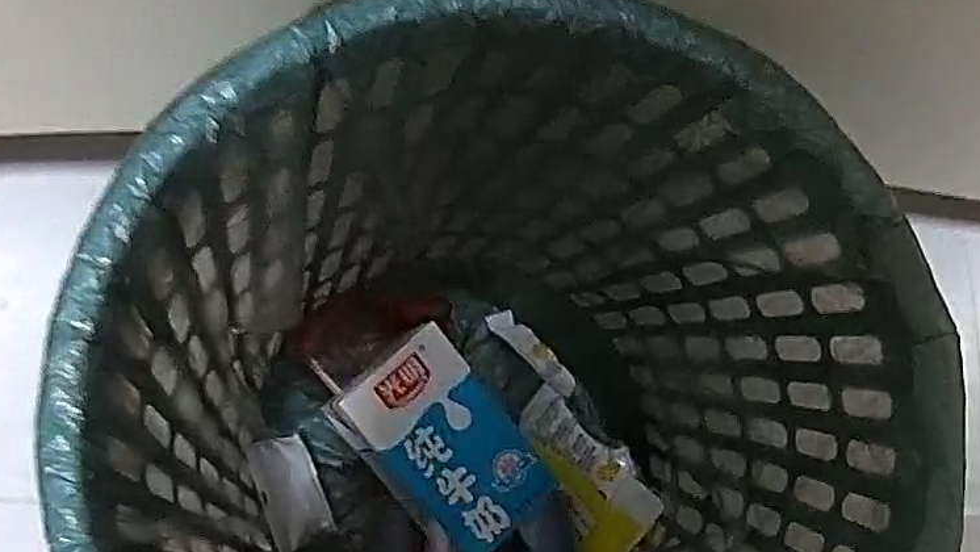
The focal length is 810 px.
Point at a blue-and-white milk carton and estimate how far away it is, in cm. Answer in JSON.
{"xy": [452, 443], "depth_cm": 39.5}
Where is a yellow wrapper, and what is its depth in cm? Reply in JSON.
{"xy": [587, 483], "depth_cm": 41.6}
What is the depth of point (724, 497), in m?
0.345
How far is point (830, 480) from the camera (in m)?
0.275
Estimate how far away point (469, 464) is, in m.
0.396
